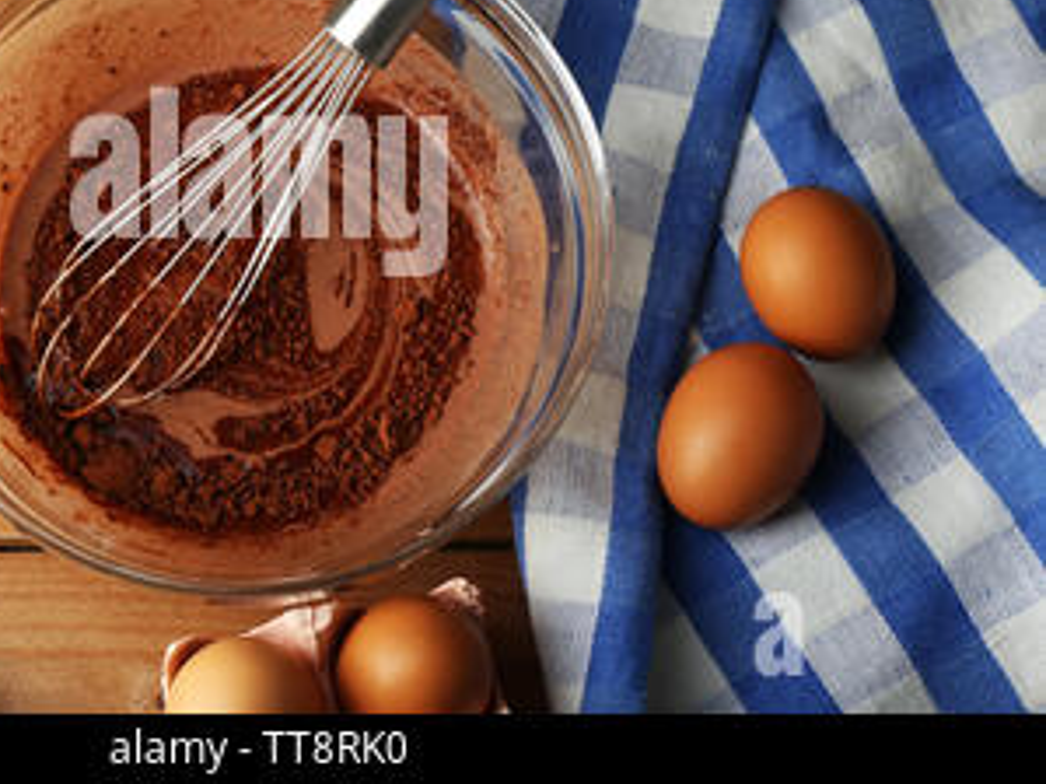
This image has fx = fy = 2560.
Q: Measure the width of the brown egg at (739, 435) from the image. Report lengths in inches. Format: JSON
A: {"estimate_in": 1.7}
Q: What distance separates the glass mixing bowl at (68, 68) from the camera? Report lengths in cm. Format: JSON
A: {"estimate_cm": 77.3}
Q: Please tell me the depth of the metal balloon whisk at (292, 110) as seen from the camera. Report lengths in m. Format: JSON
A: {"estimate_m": 0.764}
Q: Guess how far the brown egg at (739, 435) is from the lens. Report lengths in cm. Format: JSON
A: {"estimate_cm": 71.3}
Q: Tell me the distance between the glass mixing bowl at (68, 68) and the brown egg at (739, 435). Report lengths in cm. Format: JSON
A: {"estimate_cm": 22.7}
